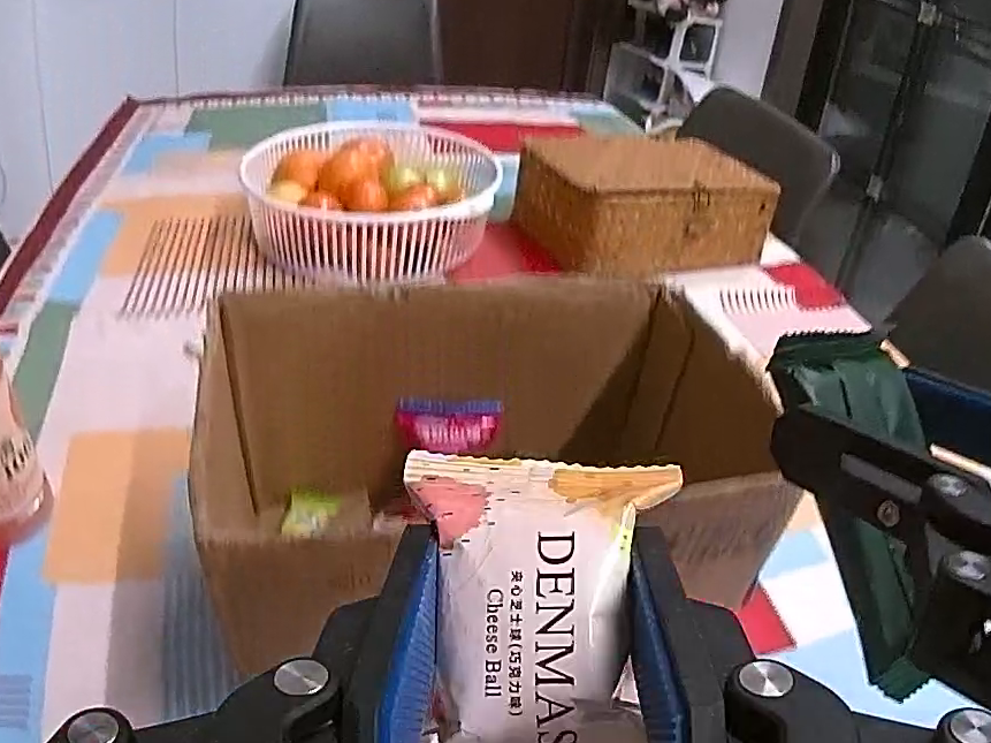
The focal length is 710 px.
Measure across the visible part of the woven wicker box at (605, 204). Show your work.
Physical span ~ 28.2 cm
Endpoints: (515, 200), (773, 213)
Span in the image = sqrt((773 - 515)**2 + (213 - 200)**2) = 258 px
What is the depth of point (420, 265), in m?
0.625
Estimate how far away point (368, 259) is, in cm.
59.7
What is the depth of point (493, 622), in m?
0.108
